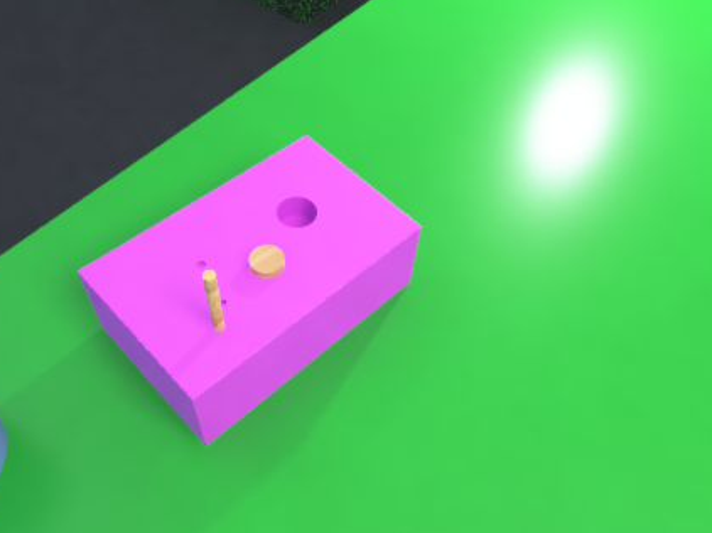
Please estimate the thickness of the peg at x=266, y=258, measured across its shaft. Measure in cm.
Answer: 2
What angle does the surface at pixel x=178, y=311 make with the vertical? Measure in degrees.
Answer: 90
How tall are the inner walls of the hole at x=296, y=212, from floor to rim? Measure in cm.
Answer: 2
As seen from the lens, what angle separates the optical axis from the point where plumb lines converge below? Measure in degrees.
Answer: 36
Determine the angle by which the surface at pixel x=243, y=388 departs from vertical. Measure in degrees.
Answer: 0
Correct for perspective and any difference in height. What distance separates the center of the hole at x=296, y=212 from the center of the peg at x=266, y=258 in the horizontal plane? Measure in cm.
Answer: 4
